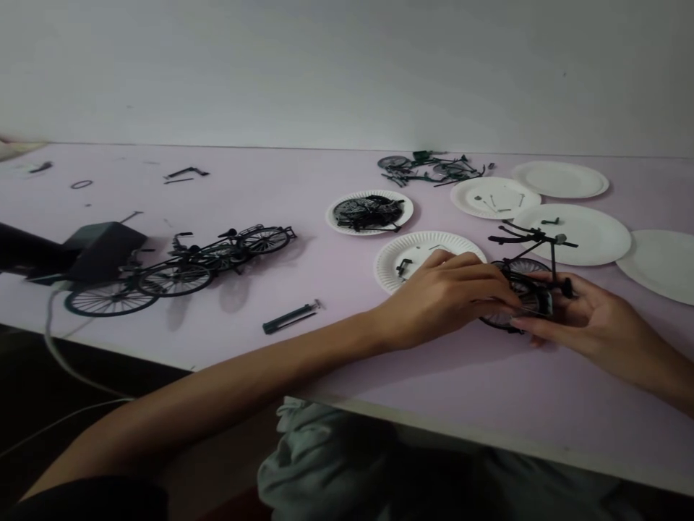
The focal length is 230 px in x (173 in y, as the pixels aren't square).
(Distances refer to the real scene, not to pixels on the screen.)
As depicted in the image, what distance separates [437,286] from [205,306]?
1.069 ft

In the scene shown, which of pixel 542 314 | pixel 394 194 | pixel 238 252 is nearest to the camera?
pixel 542 314

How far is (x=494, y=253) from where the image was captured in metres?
0.28

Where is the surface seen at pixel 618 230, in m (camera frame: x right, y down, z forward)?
(0.381, -0.057, 0.234)

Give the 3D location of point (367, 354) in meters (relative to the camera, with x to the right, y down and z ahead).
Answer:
(0.018, 0.102, 0.193)

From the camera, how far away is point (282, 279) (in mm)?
361

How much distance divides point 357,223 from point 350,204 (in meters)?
0.07

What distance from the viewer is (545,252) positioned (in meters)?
0.25

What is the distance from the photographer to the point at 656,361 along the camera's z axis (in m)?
0.11

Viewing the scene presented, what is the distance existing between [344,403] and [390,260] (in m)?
0.21

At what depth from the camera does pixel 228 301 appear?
1.194 feet

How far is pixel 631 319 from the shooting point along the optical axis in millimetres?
131

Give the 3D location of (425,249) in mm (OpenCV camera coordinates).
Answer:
(113, -21, 319)

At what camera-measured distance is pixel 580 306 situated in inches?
6.52

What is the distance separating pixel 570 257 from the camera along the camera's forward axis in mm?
237

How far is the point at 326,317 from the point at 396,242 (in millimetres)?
161

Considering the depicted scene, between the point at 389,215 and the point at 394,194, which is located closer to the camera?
the point at 389,215

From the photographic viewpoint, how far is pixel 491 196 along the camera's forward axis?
35.7 cm

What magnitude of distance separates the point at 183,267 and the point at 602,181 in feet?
2.28

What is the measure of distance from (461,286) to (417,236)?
187 millimetres

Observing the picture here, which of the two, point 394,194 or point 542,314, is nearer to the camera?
point 542,314

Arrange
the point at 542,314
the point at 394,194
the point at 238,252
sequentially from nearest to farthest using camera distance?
1. the point at 542,314
2. the point at 238,252
3. the point at 394,194
